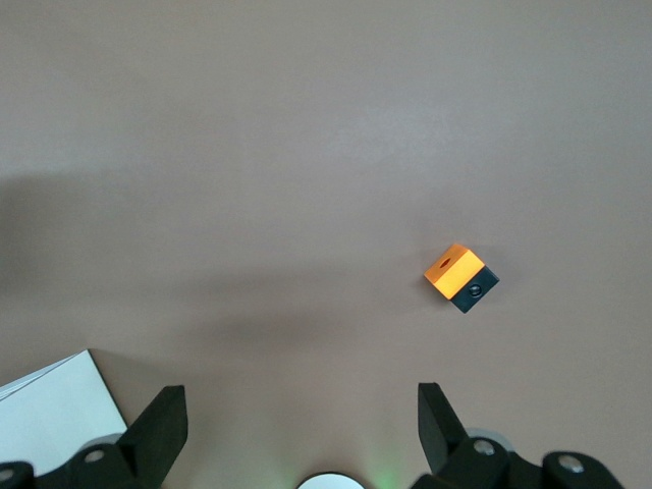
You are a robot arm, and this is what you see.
<question>depth from camera for the spot at pixel (x=211, y=49)
[cm] Digits only.</question>
<answer>60.4</answer>
<question>depth from camera for the spot at pixel (x=491, y=404)
[cm] Digits only.</question>
<answer>66.6</answer>
<question>depth from camera for the spot at pixel (x=576, y=335)
[cm] Digits only.</question>
<answer>64.3</answer>
<question>depth from camera for the spot at pixel (x=160, y=195)
[cm] Digits only.</question>
<answer>63.9</answer>
<question>depth from camera for the spot at pixel (x=37, y=404)
[cm] Digits only.</question>
<answer>54.1</answer>
<question>depth from camera for the spot at pixel (x=308, y=170)
[cm] Digits only.</question>
<answer>62.4</answer>
